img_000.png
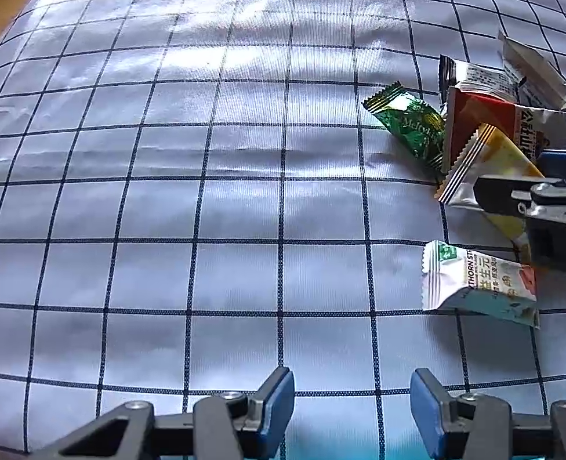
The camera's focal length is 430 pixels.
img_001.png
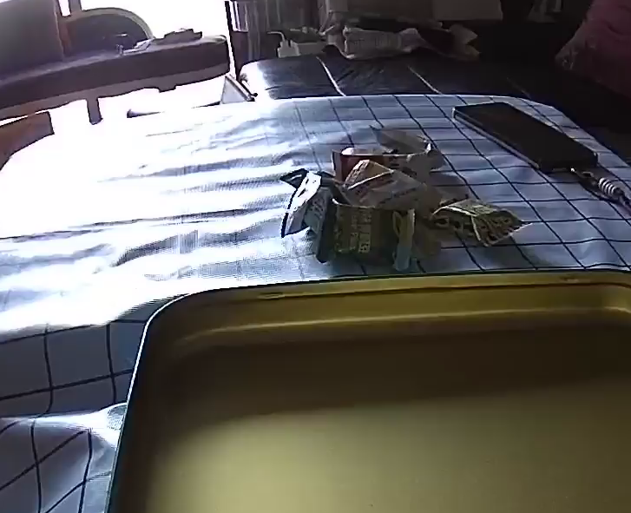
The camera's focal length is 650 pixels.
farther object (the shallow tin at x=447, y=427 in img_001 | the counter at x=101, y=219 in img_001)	counter
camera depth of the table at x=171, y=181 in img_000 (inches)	8.7
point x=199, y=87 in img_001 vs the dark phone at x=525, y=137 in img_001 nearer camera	dark phone at x=525, y=137 in img_001
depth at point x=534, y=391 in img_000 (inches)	6.7
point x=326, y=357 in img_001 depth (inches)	14.0
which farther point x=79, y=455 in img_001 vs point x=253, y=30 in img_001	point x=253, y=30 in img_001
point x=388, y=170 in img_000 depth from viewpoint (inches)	8.8
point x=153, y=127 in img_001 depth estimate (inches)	28.5
